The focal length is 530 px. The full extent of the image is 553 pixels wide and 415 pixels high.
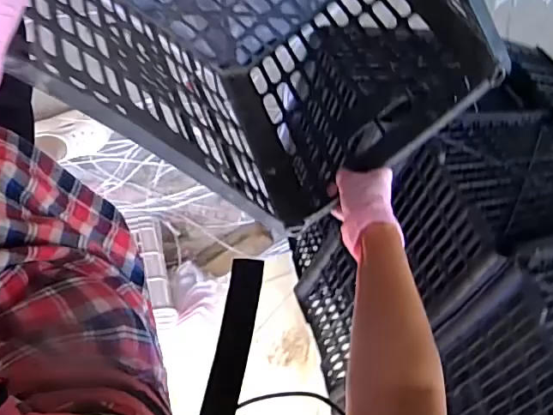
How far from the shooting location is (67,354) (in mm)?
379

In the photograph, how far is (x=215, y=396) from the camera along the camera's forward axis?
443 millimetres

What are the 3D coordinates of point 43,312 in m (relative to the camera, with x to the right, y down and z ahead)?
(-0.187, 0.091, 0.401)

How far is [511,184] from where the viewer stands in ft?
3.064

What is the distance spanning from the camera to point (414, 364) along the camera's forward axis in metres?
0.389

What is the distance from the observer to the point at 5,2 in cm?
26.4

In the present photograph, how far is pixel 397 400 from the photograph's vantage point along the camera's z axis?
36.6 cm

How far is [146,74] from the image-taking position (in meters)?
0.533

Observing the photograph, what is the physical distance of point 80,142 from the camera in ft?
3.593

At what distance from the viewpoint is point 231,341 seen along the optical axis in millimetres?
468

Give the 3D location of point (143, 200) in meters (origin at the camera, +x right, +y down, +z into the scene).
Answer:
(-0.362, -0.018, 1.409)

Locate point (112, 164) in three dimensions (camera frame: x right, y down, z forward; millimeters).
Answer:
(-404, -106, 1250)
